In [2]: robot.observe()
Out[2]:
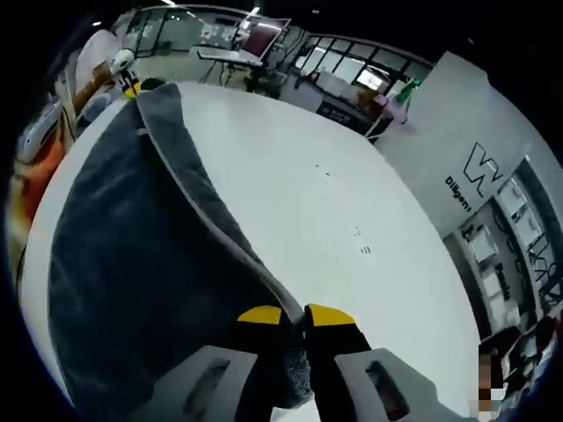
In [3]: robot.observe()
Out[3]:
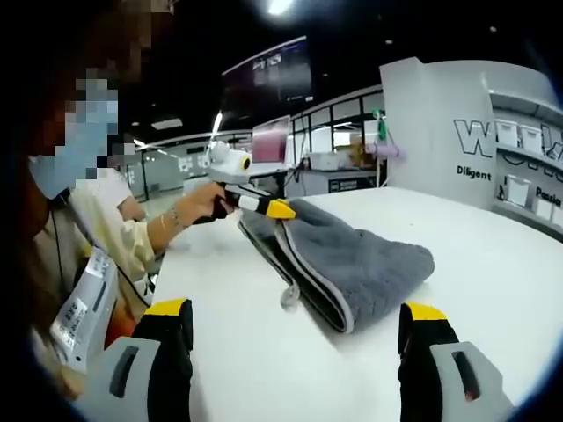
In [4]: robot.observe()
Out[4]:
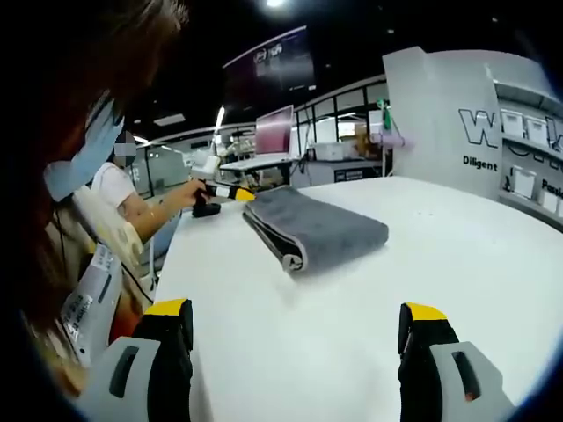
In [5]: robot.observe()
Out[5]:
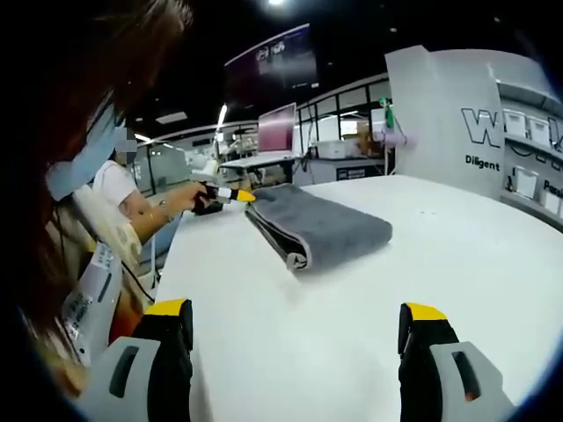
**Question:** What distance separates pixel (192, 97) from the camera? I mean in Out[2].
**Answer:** 40.5 cm

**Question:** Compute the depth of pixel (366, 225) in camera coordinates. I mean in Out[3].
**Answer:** 46.1 cm

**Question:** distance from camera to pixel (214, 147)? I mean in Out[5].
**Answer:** 555.1 cm

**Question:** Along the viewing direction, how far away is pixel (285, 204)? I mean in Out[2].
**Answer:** 29.7 cm

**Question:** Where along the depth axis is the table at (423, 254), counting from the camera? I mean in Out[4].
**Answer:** 25.6 cm

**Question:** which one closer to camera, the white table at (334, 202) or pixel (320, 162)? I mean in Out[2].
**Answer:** The white table at (334, 202)

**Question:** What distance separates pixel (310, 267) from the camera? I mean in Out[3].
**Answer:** 22.3 cm

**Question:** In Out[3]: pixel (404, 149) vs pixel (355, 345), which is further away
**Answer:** Pixel (404, 149)

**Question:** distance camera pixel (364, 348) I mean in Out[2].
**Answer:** 6.3 cm

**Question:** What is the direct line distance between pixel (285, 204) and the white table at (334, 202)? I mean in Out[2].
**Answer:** 11.9 cm

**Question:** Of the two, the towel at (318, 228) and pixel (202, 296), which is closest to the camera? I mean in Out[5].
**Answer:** Pixel (202, 296)

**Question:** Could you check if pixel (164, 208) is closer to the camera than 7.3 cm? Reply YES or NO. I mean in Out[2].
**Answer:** NO

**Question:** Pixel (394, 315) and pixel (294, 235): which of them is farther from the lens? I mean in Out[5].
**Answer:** Pixel (294, 235)

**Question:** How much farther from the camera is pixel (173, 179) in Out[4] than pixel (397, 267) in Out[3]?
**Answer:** 500.8 cm

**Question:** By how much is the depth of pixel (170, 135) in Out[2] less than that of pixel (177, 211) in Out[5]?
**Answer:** 17.7 cm

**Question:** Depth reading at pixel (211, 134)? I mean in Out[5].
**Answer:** 538.3 cm

